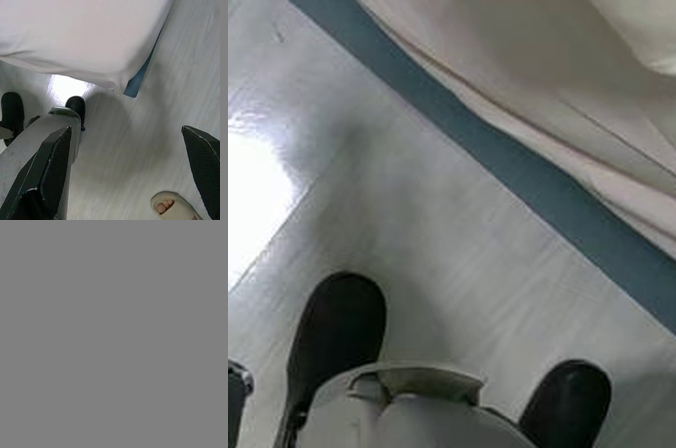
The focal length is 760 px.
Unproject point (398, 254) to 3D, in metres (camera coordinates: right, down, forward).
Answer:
(-0.043, 0.026, 0.616)

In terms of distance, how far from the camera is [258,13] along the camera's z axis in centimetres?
59.9

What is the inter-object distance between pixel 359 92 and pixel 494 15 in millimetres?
278

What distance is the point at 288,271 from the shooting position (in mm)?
603

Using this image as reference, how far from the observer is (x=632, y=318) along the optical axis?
2.113 feet

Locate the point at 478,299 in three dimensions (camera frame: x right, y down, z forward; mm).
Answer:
(23, 63, 627)

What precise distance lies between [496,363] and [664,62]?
457 millimetres

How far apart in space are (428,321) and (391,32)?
0.905 feet

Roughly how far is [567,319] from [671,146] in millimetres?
331

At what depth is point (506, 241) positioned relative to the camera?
0.63 metres

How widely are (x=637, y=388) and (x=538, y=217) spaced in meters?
0.17

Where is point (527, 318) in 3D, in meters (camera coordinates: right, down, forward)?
(0.063, 0.080, 0.633)

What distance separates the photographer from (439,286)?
24.45 inches

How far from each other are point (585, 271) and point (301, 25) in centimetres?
30.0

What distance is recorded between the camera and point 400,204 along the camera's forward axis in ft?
2.02

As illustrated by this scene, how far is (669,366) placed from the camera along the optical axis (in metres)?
0.65

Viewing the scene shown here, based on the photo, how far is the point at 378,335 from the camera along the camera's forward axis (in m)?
0.60

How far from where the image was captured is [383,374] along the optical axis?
1.312 feet
